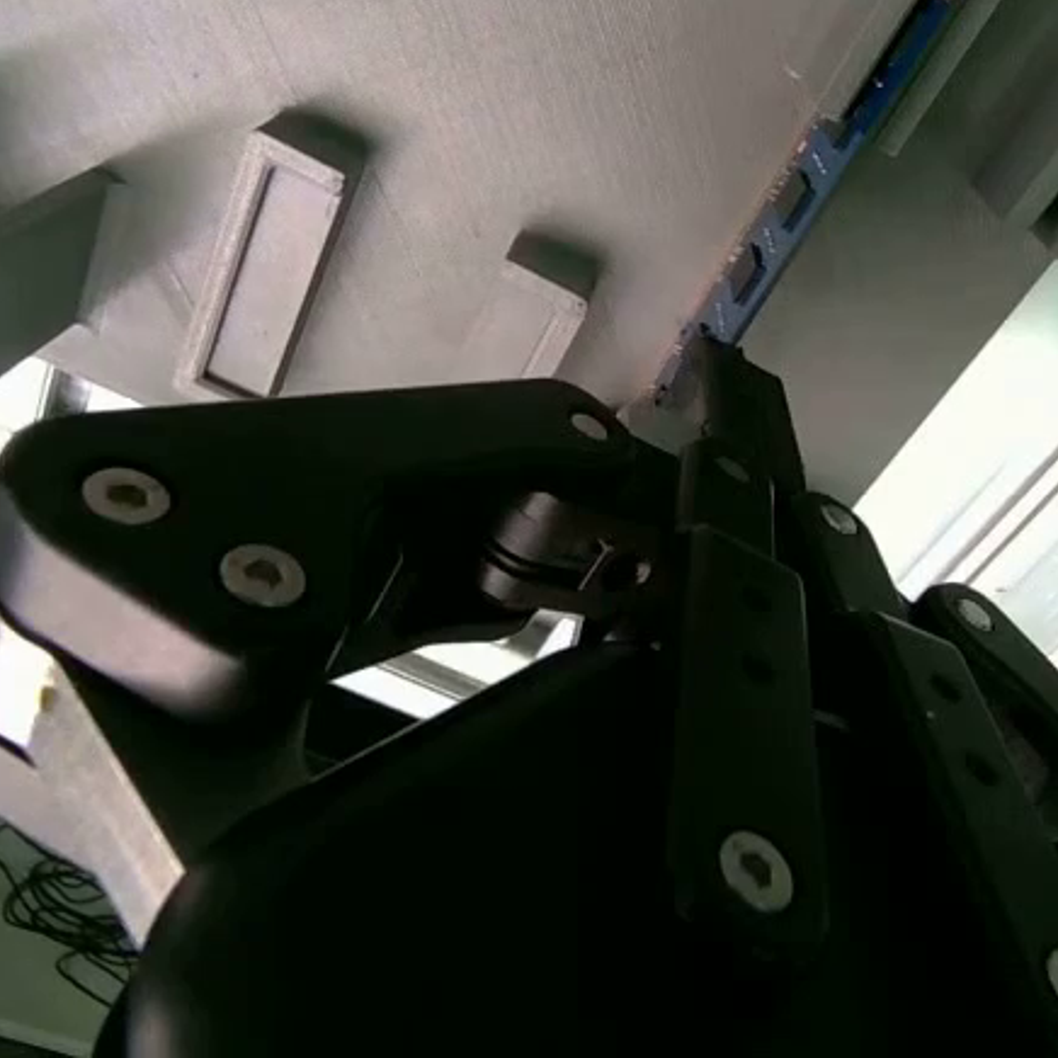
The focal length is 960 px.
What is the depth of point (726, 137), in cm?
16.7
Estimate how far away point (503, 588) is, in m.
0.107
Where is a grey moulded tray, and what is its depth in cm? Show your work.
Position in the image: (302, 166)
Endpoints: (216, 244), (319, 279)
Apparent size = √((319 - 216)² + (279 - 244)²) = 109 px
Physical size ≈ 1.8 cm
Depth = focal length × physical size / apparent size = 960 × 1.8 / 109 = 15.9 cm
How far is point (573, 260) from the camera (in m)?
0.180
